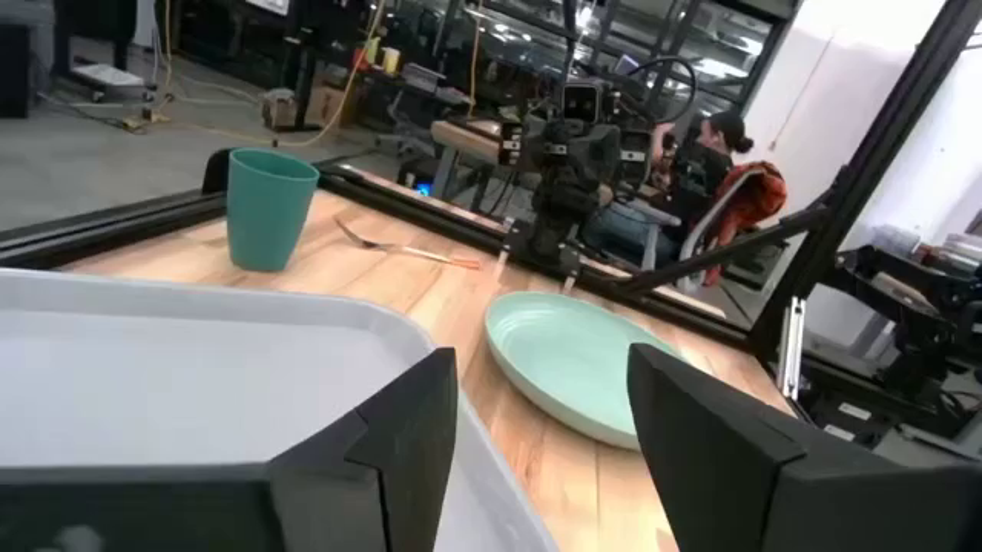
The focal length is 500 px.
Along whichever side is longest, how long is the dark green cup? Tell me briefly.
The longest measurement of the dark green cup is around 11.8 cm.

